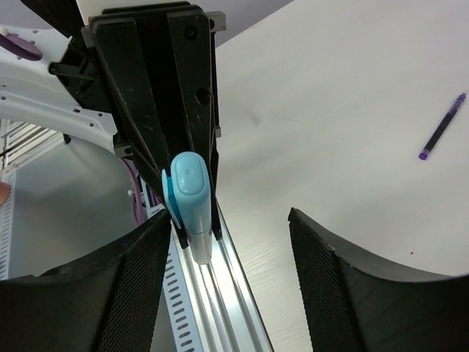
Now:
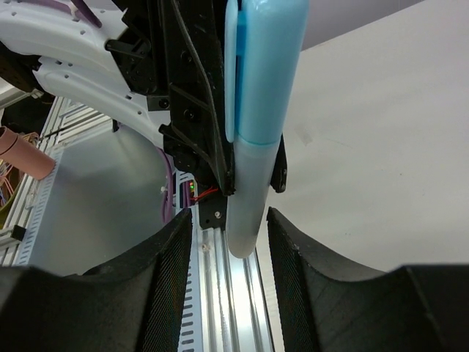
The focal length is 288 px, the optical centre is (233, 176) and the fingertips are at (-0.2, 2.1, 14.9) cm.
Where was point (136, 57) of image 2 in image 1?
[85, 79]
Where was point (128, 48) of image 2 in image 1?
[75, 71]
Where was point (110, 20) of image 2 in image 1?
[47, 41]
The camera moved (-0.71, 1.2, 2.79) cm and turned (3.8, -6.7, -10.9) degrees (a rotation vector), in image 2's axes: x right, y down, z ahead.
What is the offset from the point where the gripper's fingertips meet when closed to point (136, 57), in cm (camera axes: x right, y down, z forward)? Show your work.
In image 1: (85, 79)
Lens distortion: small
Without the rotation = (85, 79) rotated by (-3.8, 6.7, 10.9) degrees = (145, 82)
Parallax in y = 82 - 57 = 25 px
Pixels from centre = 82 - 176 = -94 px
Depth = (focal length * move down - pixels from centre * move ahead) / parallax = (288 * 1.2 - (-94) * 2.79) / 25 = (345.6 - (-262.26)) / 25 = 607.86 / 25 = 24.3 cm
Right of the camera ~ -8.2 cm
Down from the camera ~ -10.2 cm
Offset = (right, down, depth) - fingertips = (-8.2, -10.2, 24.3) - (-0.2, 2.1, 14.9) = (-8.0, -12.3, 9.4) cm
If I closed now, would that point be between the fingertips? no
